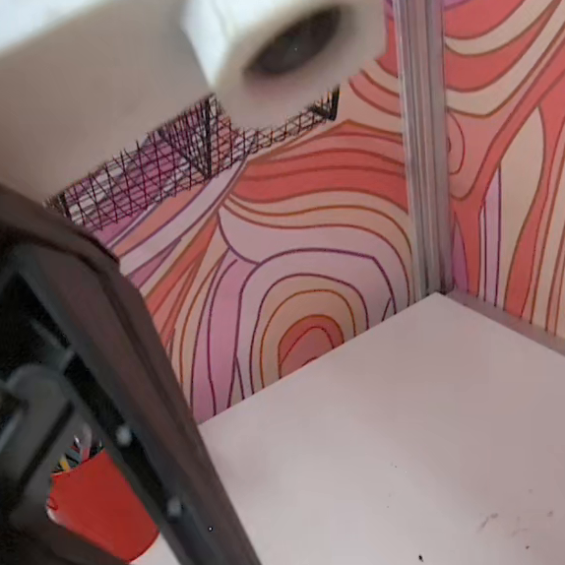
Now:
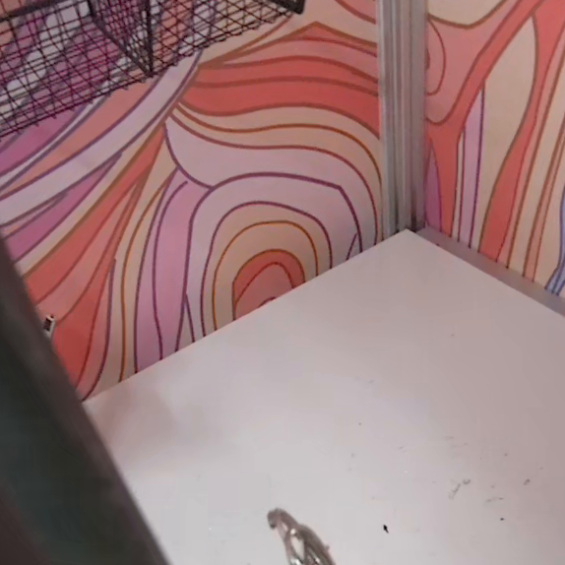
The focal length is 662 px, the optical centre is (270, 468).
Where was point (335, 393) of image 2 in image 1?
[372, 440]
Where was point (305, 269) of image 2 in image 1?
[344, 330]
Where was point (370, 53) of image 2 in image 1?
[397, 142]
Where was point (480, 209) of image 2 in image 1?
[503, 271]
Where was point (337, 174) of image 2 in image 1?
[371, 247]
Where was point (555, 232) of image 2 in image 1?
out of view
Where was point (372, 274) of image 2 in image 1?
[406, 333]
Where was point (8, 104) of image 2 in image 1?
[88, 204]
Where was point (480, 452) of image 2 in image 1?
[506, 489]
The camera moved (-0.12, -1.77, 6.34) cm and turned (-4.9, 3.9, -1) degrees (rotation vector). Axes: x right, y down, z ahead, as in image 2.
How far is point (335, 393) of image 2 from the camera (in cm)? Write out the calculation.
In image 1: (372, 440)
Lens distortion: small
Corrected for the turn = (372, 440) rotated by (4.9, -3.9, 1) degrees = (328, 385)
Parallax in y = 385 - 393 = -8 px, too small to triangulate
Depth by eye ≈ 60.3 cm
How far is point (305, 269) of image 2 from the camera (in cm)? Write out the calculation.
In image 1: (344, 330)
Lens distortion: small, but non-square pixels can throw off triangulation
Depth by eye ≈ 78.4 cm
